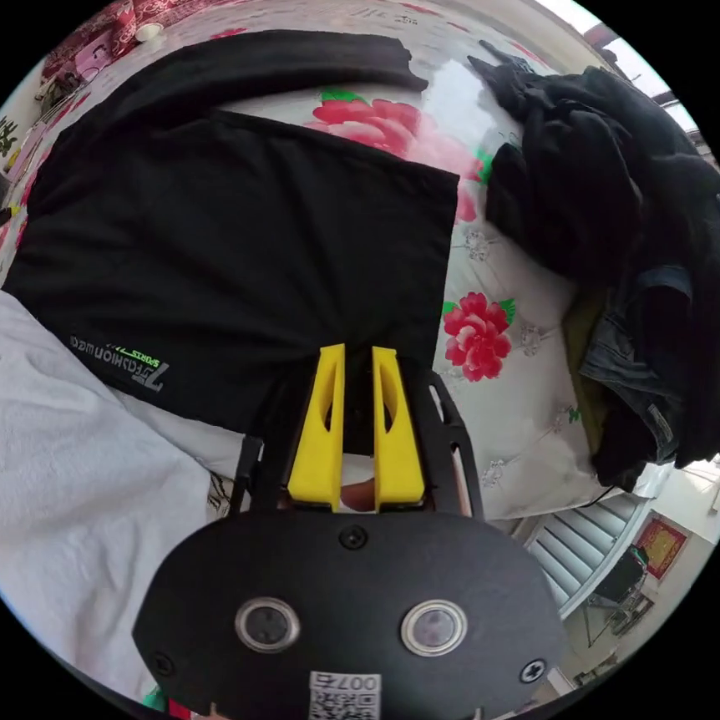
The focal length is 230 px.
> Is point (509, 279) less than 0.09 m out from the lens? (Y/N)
N
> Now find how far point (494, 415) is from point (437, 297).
Best guess: 0.139 m.
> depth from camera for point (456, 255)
It's about 0.210 m away.
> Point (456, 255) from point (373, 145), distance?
It's about 0.147 m.
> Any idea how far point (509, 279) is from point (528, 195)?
They're about 0.094 m apart.
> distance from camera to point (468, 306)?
It's 0.215 m away.
